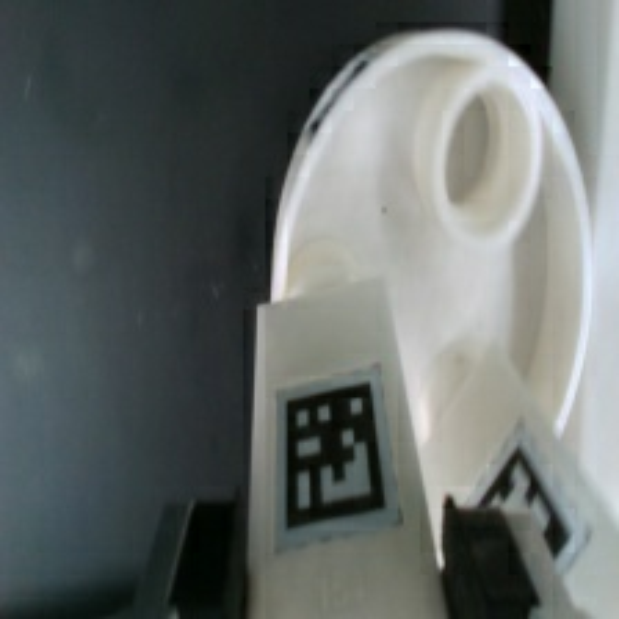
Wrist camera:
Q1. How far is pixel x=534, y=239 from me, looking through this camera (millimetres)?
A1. That's 150 mm.

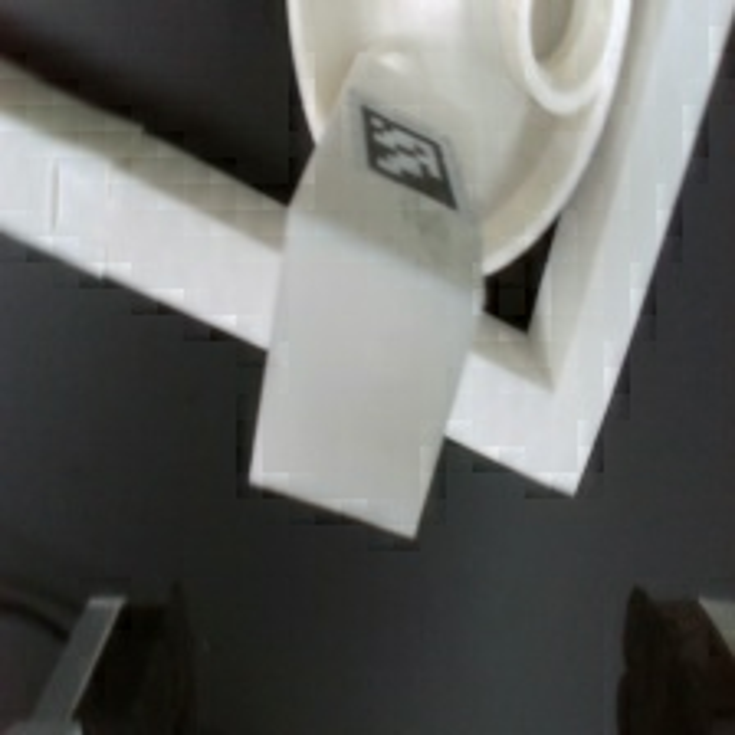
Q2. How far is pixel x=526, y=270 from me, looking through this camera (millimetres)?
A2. That's 204 mm.

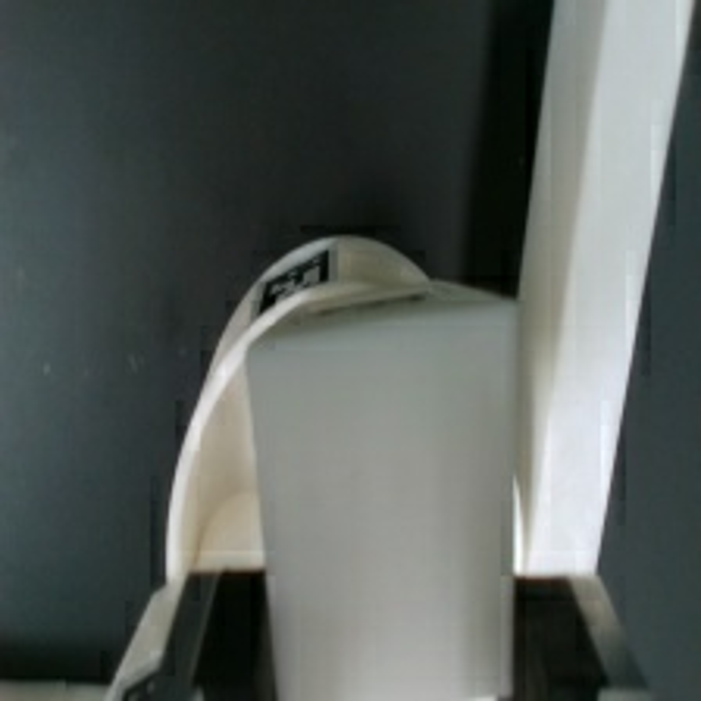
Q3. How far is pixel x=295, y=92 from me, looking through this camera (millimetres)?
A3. That's 143 mm.

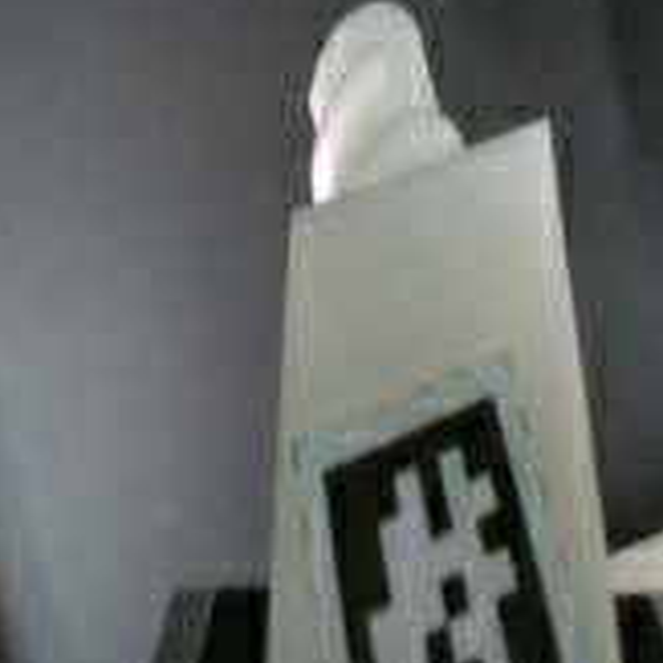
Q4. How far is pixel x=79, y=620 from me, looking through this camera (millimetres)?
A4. That's 214 mm.

